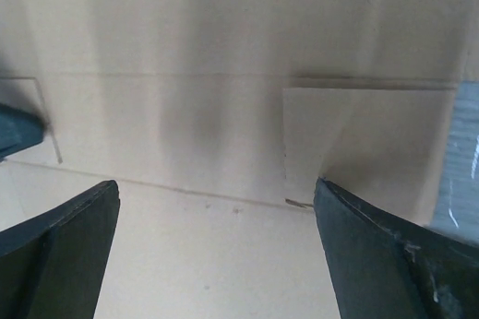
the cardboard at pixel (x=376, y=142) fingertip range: 7 cm
